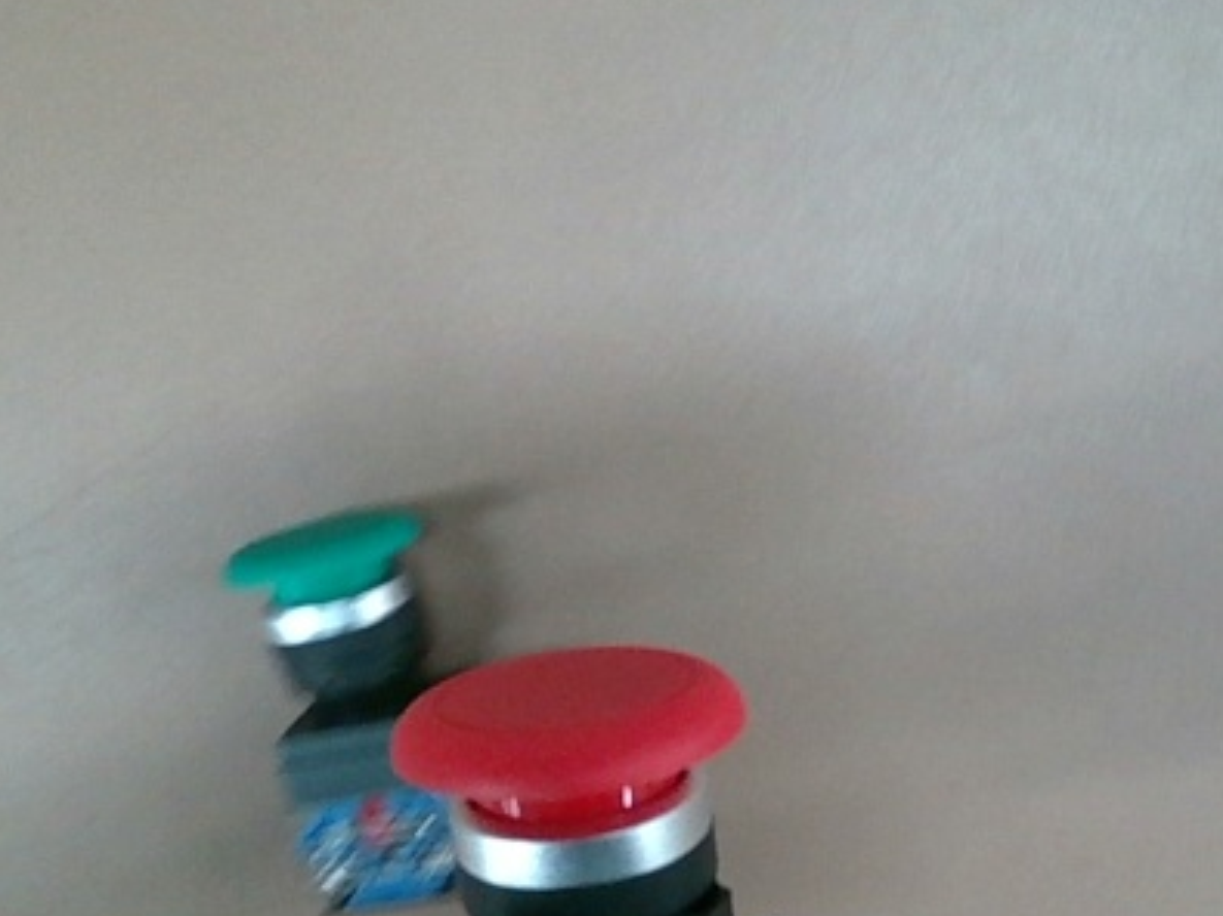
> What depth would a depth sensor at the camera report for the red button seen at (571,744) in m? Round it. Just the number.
0.13
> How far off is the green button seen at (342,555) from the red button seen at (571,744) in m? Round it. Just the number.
0.11
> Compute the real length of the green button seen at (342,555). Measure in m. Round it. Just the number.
0.04
